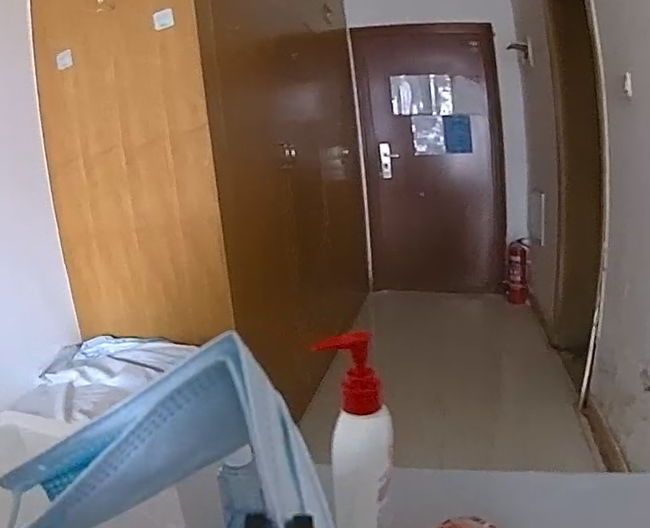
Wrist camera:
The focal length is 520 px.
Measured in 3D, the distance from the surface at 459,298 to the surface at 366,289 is 68.3 cm.
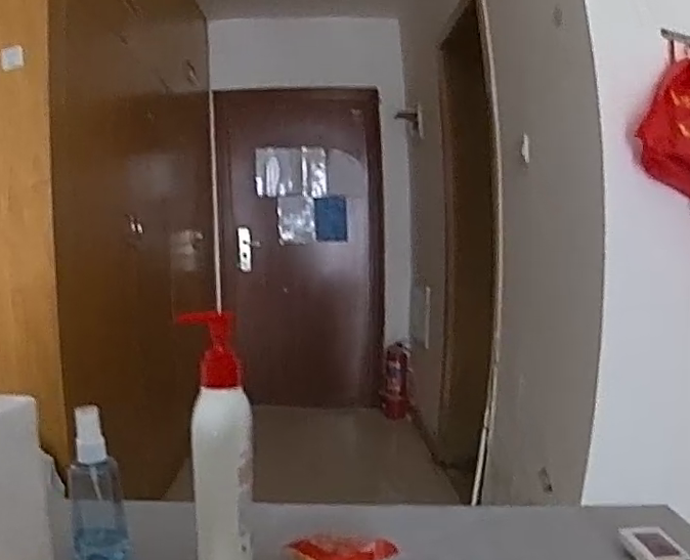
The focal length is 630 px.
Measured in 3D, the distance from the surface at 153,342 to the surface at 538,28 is 175.3 cm.
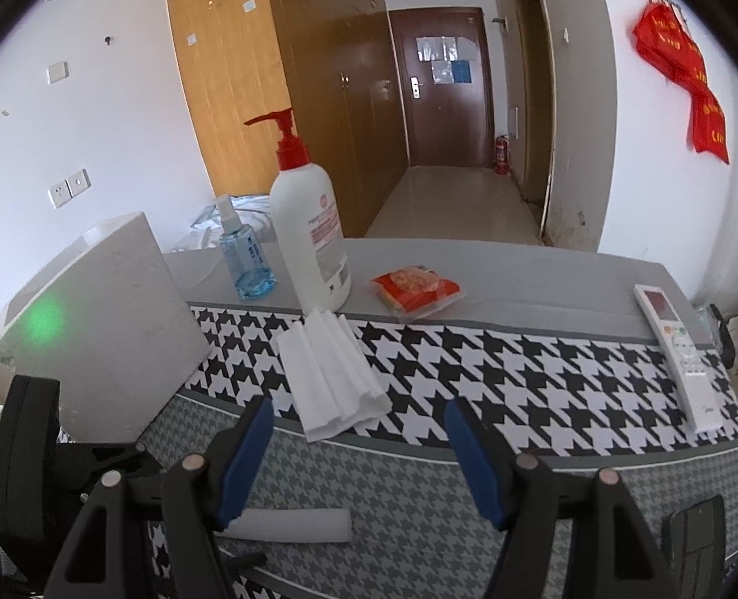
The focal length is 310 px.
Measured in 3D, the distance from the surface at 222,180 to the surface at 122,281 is 147.3 cm.
